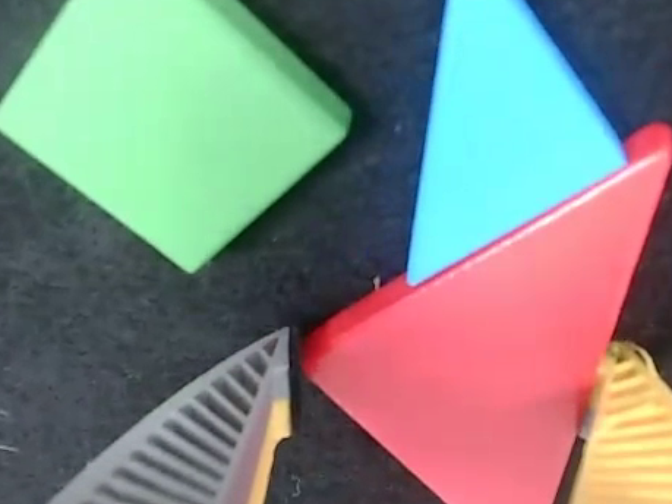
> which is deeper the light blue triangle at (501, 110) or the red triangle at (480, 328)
The red triangle
